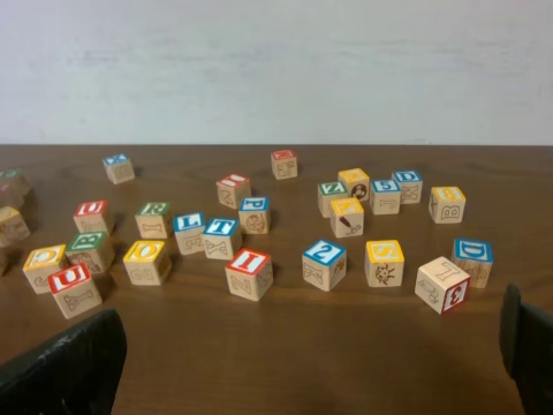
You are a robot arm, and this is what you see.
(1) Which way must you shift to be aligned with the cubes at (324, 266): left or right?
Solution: Hmm, right.
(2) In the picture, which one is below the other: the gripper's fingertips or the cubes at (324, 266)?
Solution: The gripper's fingertips appear below the cubes at (324, 266) in the picture.
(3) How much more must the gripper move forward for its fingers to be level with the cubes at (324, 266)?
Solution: The cubes at (324, 266): 0.197 m.
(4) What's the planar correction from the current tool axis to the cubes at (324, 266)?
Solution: It's 0.011 m right and 0.108 m down in the gripper's frame.
